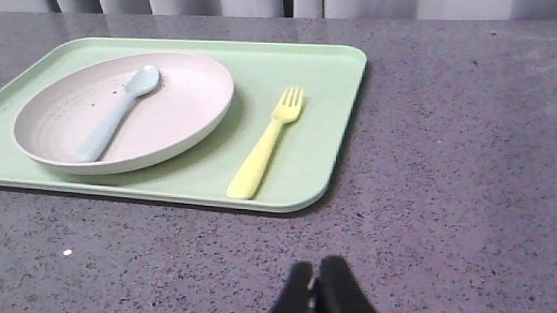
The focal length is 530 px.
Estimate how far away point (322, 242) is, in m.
0.368
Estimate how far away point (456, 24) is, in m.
0.638
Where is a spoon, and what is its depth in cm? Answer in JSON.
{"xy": [143, 82], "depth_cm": 54.8}
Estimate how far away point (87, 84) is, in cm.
55.0
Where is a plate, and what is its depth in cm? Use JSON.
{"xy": [172, 118], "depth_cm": 50.1}
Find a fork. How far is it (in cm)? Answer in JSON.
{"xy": [244, 185], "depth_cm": 40.9}
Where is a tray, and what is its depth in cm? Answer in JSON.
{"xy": [193, 178], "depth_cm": 43.2}
